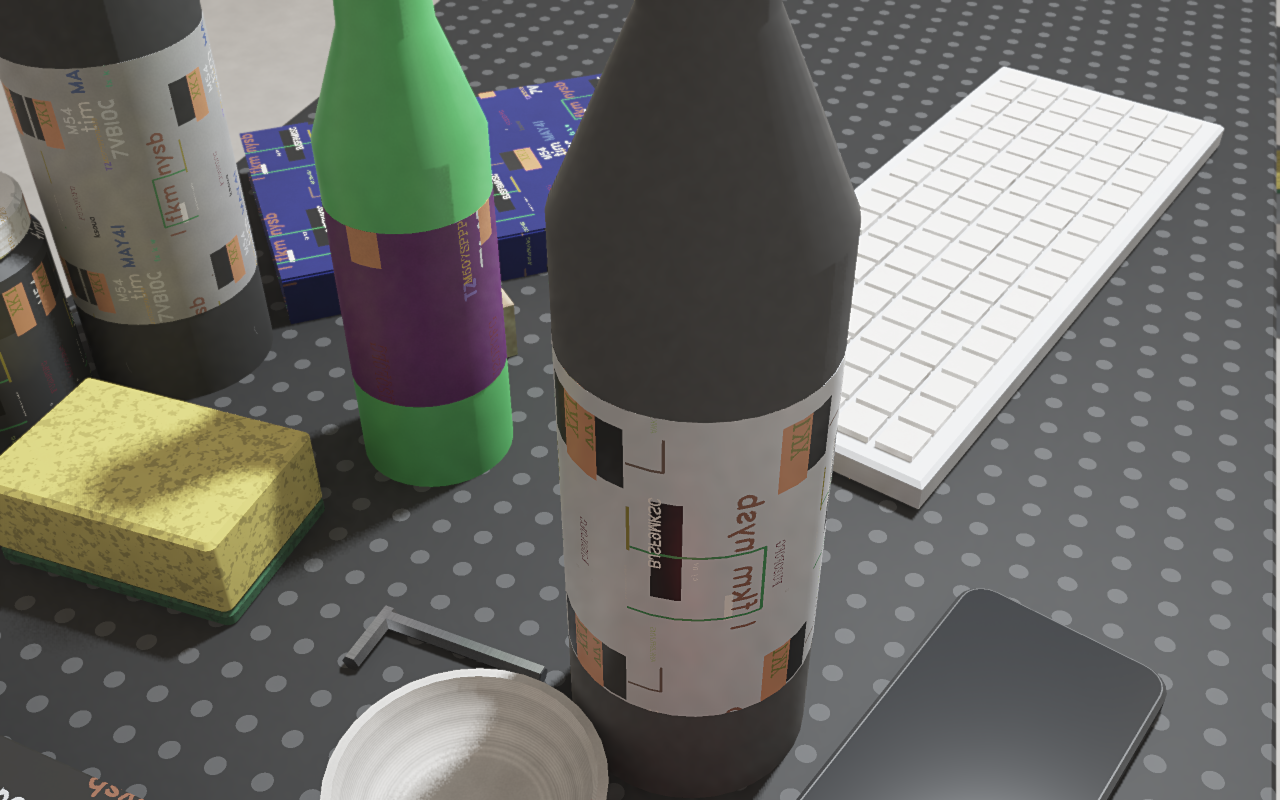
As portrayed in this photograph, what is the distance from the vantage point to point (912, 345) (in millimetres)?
557

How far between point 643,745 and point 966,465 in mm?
199

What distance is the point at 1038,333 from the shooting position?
56.9 cm

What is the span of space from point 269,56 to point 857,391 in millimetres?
2140

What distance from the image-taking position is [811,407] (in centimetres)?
32.2

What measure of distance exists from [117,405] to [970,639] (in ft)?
1.048

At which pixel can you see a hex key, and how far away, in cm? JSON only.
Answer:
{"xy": [439, 641], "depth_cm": 44.8}

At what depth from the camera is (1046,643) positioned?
1.448ft

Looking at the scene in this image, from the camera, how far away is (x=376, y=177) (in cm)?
42.9

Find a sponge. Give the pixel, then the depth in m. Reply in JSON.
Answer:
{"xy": [158, 499], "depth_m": 0.452}

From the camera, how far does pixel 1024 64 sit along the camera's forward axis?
81.0 centimetres

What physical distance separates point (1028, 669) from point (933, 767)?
0.054 meters

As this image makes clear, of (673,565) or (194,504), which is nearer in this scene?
(673,565)

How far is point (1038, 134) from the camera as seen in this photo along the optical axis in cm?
70.4

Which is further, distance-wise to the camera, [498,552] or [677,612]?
[498,552]

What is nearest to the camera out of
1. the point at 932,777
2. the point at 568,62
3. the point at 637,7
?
the point at 637,7

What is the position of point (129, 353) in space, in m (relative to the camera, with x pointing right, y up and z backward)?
(-0.210, 0.019, -0.542)

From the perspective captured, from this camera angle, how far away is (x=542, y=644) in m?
0.453

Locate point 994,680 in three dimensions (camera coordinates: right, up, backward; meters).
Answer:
(0.115, -0.091, -0.429)
